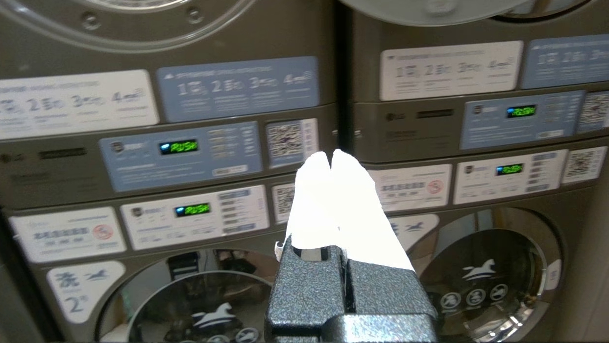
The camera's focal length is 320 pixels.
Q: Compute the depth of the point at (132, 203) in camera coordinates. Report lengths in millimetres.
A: 614 mm
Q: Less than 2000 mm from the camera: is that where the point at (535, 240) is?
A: Yes
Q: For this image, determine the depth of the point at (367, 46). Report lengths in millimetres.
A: 599 mm
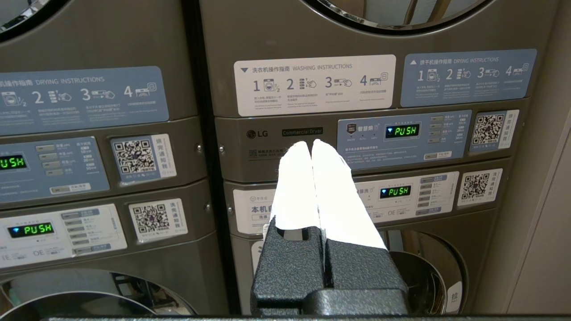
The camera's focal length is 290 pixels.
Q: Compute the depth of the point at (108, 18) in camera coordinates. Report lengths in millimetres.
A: 444 mm
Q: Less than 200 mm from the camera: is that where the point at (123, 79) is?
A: No
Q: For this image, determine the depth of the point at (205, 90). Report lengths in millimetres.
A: 546 mm
